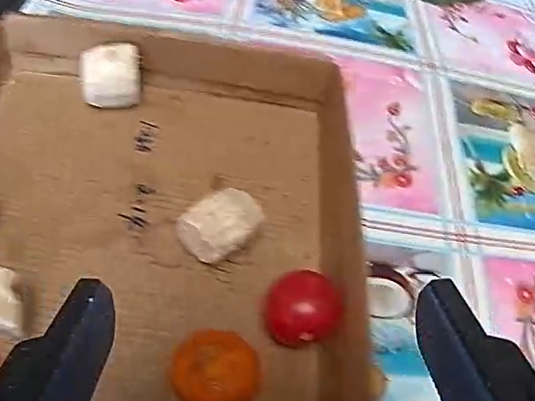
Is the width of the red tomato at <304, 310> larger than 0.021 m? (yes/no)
yes
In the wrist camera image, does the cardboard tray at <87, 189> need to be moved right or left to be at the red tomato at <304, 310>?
right
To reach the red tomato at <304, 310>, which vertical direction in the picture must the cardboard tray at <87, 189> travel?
down
